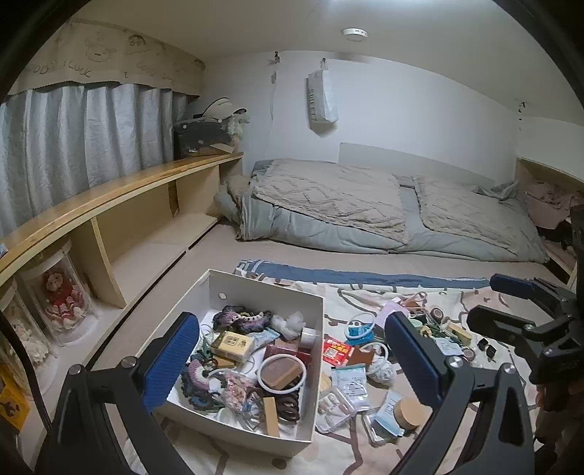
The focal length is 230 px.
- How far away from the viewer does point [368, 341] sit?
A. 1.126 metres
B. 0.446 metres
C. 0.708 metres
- B. 0.446 metres
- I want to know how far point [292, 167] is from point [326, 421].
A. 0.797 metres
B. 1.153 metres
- B. 1.153 metres
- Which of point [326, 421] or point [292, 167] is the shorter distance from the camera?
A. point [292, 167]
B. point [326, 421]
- B. point [326, 421]
